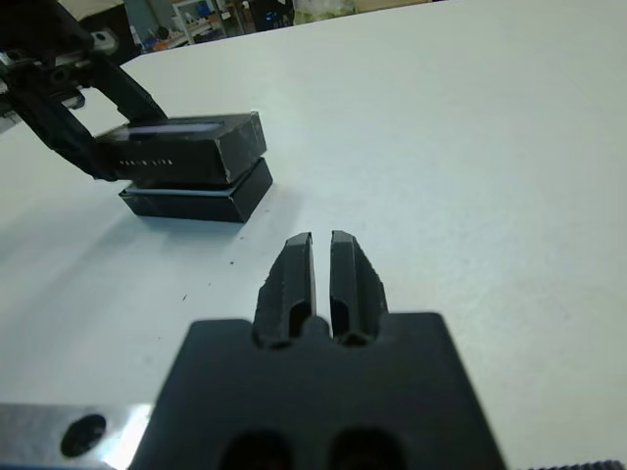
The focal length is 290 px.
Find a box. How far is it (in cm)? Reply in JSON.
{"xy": [197, 199], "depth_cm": 19.6}
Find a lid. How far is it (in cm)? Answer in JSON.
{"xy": [187, 147], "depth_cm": 17.4}
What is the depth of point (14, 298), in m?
0.198
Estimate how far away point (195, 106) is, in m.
0.401
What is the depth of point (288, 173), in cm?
23.3
